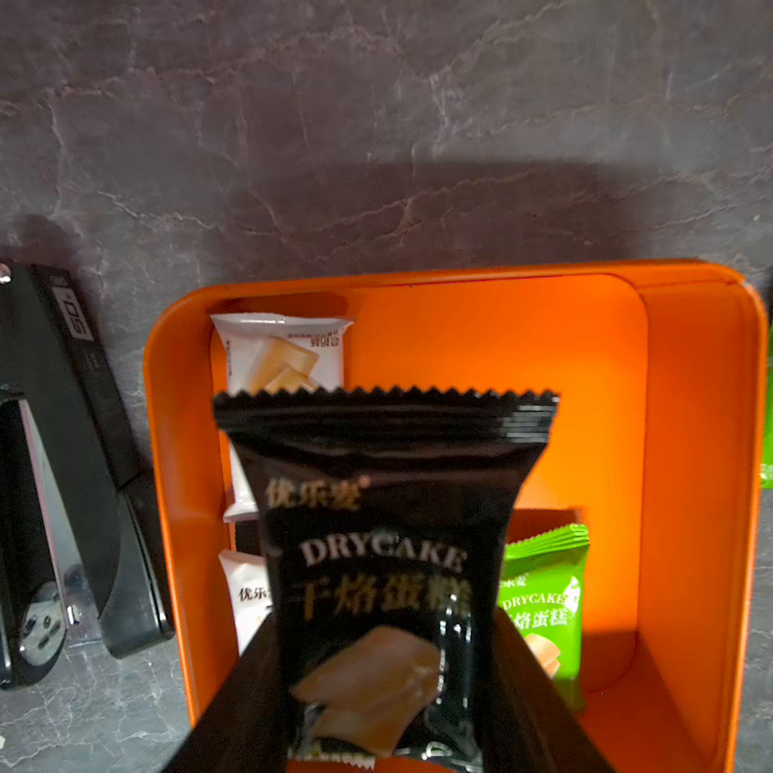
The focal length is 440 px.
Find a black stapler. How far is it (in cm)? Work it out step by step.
Location: (57, 503)
Opposite edges: (12, 261), (83, 640)
Apparent span = √((83 − 12)² + (640 − 261)²) = 386 px
Physical span ≈ 13.5 cm
Depth = focal length × physical span / apparent span = 440 × 13.5 / 386 = 15.4 cm
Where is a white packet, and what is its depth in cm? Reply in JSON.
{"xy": [285, 352], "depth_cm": 16.3}
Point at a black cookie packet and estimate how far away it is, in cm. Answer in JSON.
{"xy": [341, 489], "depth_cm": 6.9}
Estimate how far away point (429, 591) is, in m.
0.073
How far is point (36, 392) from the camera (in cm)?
15.4
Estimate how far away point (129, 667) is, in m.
0.199
